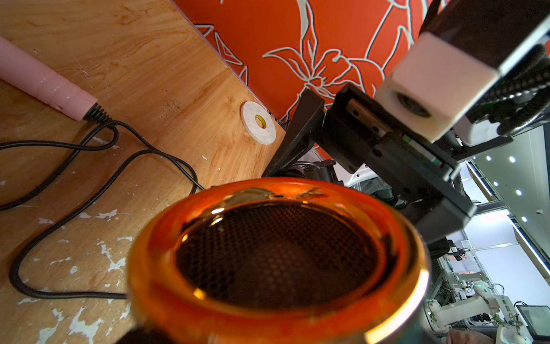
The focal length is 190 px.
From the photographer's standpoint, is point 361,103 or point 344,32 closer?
point 361,103

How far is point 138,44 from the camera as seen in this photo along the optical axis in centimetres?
35.3

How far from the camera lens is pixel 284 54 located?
0.579 meters

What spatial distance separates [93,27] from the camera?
30.4 centimetres

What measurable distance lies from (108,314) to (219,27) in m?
0.636

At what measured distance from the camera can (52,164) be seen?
21.3 centimetres

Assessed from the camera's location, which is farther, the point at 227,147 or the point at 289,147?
the point at 227,147

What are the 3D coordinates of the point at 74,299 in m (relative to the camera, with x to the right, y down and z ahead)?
(-0.200, 0.122, 0.188)

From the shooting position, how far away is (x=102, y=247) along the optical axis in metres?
0.217

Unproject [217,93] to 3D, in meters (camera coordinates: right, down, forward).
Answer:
(-0.147, -0.167, 0.469)

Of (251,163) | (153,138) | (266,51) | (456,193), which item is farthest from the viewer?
(266,51)

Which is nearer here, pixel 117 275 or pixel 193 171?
pixel 117 275

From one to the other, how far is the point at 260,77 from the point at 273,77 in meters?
0.043

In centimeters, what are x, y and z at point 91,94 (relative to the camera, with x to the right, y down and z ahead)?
(-23.5, -8.4, 24.1)

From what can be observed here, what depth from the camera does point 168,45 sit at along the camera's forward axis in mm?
408

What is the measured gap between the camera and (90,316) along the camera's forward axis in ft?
0.630

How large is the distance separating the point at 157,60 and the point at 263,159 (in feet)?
0.958

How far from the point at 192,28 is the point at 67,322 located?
1.844 ft

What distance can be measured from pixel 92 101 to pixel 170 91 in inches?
5.63

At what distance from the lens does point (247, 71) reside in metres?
0.631

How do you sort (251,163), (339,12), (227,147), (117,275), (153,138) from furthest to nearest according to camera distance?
(339,12)
(251,163)
(227,147)
(153,138)
(117,275)

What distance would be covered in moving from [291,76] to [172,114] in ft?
1.301

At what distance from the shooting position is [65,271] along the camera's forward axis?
0.191 m
